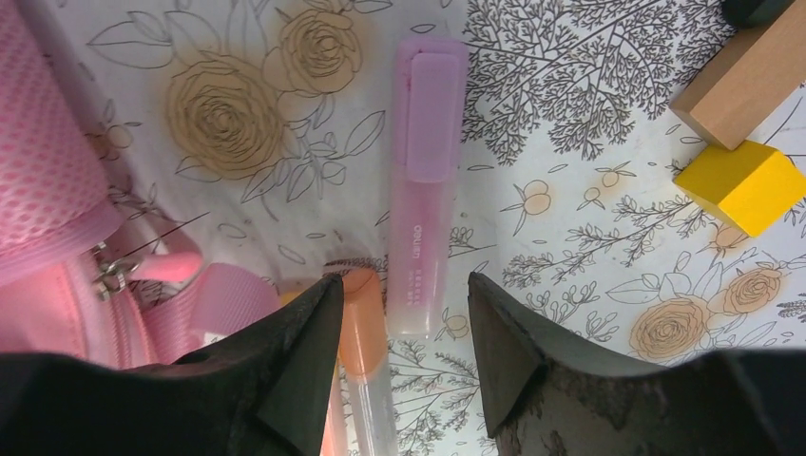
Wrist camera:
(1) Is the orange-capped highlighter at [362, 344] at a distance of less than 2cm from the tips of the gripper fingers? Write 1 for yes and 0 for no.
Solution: 0
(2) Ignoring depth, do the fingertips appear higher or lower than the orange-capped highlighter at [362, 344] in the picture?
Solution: higher
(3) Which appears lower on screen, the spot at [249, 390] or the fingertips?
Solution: the spot at [249, 390]
